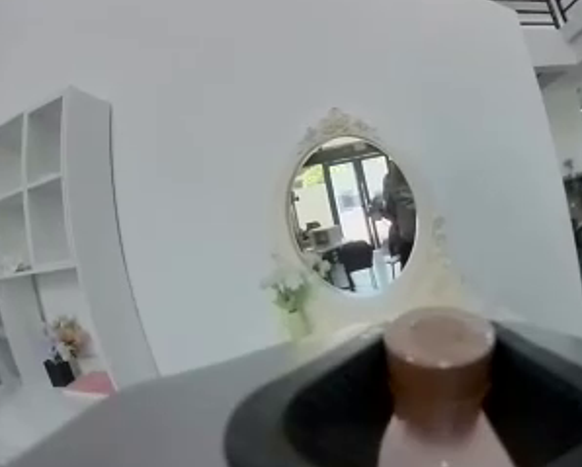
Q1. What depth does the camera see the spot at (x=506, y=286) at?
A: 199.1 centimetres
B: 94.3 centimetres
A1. B

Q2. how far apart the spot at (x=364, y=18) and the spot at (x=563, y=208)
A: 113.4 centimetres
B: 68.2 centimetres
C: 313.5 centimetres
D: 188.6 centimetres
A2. A

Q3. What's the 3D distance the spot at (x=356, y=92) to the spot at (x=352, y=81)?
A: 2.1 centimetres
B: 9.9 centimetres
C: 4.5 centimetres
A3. C

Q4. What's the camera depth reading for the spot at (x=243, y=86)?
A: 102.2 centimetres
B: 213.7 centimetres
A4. A

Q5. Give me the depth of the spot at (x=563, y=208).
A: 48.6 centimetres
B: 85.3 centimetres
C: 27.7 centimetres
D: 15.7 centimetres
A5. B

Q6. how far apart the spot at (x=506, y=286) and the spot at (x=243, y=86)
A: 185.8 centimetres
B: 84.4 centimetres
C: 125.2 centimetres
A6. C

